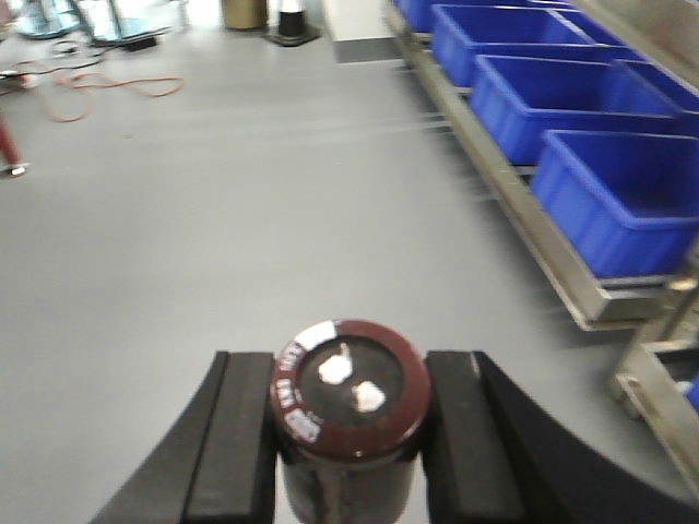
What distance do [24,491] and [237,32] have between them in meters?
2.338

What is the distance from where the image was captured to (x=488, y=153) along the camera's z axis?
1.491 m

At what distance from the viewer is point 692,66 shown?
2.935 ft

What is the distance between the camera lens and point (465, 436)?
0.110m

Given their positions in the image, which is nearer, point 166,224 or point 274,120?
point 166,224

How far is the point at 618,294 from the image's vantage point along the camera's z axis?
1106 millimetres

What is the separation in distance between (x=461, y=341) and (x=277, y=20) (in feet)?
6.587

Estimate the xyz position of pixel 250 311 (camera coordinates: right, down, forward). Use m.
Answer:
(-0.270, 0.185, 1.476)

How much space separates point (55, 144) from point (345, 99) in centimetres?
115.1

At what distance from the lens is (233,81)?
7.944ft

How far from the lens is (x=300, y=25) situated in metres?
2.721

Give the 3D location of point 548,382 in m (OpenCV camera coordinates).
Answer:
(0.487, 0.339, 1.328)

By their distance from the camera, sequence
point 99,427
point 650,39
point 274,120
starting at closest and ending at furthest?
point 650,39 < point 99,427 < point 274,120

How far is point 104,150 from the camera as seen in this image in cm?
202.2

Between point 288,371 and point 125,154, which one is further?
point 125,154

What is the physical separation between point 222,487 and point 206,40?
293.4cm

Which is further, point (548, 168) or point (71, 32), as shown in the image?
point (71, 32)

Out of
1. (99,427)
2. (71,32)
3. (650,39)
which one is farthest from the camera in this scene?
(71,32)

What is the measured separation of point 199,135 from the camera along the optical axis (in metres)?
2.098

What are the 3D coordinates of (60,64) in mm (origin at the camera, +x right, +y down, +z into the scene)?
(-1324, -824, 2492)

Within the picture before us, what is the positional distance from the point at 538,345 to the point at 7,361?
134.7 centimetres

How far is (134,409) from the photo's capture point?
126.3 centimetres
